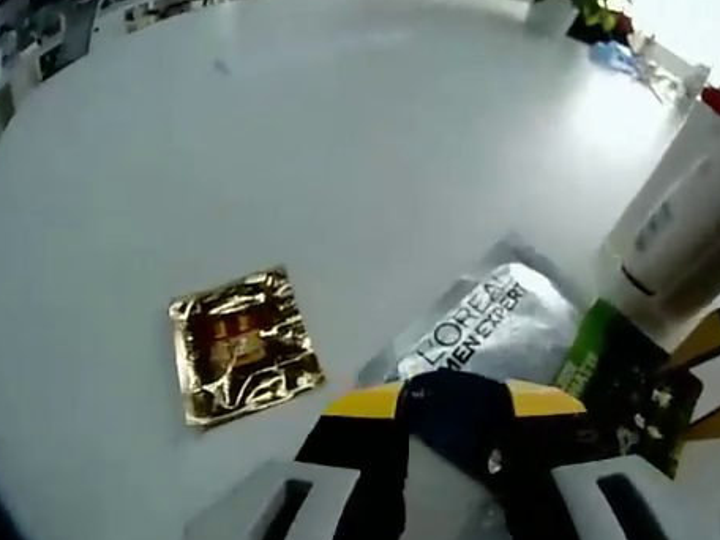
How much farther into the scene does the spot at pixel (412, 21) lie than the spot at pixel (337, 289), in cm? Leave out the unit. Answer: 33
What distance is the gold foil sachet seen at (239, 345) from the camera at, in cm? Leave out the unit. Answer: 14
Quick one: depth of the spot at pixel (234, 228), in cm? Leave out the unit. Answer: 18
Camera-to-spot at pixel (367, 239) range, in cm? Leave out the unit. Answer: 17
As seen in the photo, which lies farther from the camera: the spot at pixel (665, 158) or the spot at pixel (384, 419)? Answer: spot at pixel (665, 158)
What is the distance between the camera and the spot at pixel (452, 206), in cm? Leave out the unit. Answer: 19
